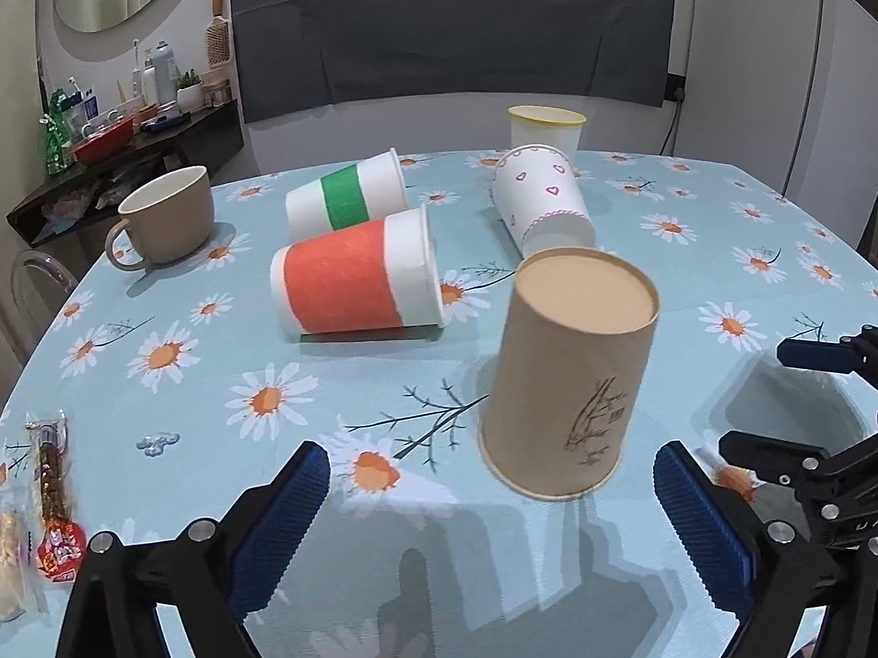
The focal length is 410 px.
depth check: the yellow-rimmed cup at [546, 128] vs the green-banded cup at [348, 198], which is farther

The yellow-rimmed cup, it's more distant.

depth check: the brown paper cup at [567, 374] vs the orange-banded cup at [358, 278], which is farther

The orange-banded cup, it's more distant.

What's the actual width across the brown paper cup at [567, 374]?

I'd estimate 5.1 centimeters.

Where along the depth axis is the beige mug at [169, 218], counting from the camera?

It's 26.2 centimeters away.

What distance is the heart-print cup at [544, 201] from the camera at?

Depth: 26.3 centimeters.

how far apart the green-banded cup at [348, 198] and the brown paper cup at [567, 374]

Estimated: 21.9 centimeters.

